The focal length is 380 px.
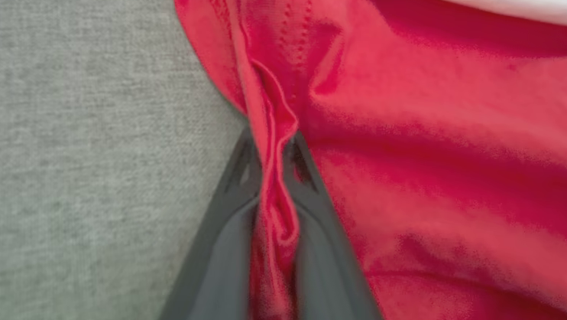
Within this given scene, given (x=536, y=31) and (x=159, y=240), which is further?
(x=536, y=31)

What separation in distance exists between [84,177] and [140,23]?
0.051 meters

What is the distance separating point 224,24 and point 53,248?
0.072 metres

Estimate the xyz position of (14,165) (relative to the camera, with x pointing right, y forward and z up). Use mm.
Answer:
(-60, 79, -2)

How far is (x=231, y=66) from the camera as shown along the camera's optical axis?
10.2 cm

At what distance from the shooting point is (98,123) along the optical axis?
89mm

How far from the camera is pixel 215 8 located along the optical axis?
10.9cm

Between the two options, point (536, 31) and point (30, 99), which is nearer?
point (30, 99)

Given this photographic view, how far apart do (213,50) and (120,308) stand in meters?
0.069

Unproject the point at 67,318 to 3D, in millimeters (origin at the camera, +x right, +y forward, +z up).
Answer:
(-41, 71, -30)

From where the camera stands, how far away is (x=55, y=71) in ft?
0.301

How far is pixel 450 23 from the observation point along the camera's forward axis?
122mm

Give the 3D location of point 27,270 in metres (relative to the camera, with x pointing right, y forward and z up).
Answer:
(-0.050, 0.072, -0.022)

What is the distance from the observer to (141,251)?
0.260 ft

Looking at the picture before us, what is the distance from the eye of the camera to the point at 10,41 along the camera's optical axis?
9.2 centimetres

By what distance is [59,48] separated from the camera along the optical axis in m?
0.095

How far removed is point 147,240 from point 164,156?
20 mm

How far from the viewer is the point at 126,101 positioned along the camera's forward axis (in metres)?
0.093

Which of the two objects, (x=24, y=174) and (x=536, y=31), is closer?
(x=24, y=174)

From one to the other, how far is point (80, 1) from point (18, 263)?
76 mm

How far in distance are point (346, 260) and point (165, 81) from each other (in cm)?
6.5
